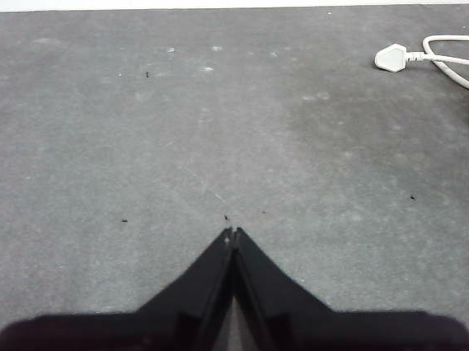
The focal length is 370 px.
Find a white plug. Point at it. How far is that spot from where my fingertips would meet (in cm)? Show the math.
Where the fingertips would meet: pixel (232, 240), depth: about 13.3 cm
White plug: pixel (390, 58), depth: about 46.8 cm
Forward = object depth - fingertip depth = 46.8 - 13.3 = 33.5 cm
Right of the fingertips: about 19.6 cm
Down from the fingertips: about -15.8 cm
Total distance = sqrt(forward^2 + right^2 + down^2) = sqrt(33.5^2 + 19.6^2 + (-15.8)^2) = 41.9 cm
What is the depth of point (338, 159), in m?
0.32
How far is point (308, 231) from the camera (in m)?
0.26
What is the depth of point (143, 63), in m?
0.47
